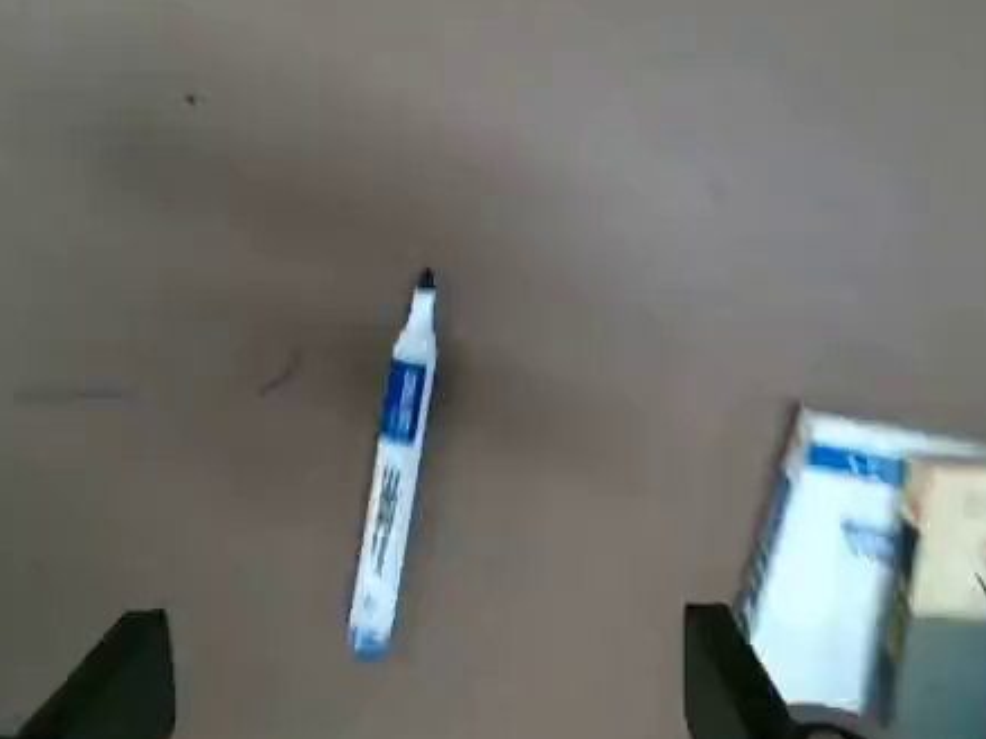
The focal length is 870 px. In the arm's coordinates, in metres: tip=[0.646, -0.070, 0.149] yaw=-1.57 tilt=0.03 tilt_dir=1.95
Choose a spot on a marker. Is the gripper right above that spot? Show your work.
Marker: pixel (396, 479)
Spot straight below the gripper: (473, 411)
Error right in the image ≈ -0.026 m
Error up in the image ≈ -0.021 m
Image right, in the arm's axes = (cos(yaw), sin(yaw)) = (cos(-1.57), sin(-1.57)) = (0.001, -1.000)
Image up, in the arm's axes = (-sin(yaw), cos(yaw)) = (1.000, 0.001)
Move = error right × image right + error up × image up = -0.026 × (0.001, -1.000) + (-0.021) × (1.000, 0.001) = (-0.021, 0.026) m
Target = tip + move = (0.646, -0.070) + (-0.021, 0.026) = (0.625, -0.044) m
Distance to move = √((-0.021)² + 0.026²) = 0.033 m
Lined up (within 0.02 m)? 0.033 ≥ 0.02, so no
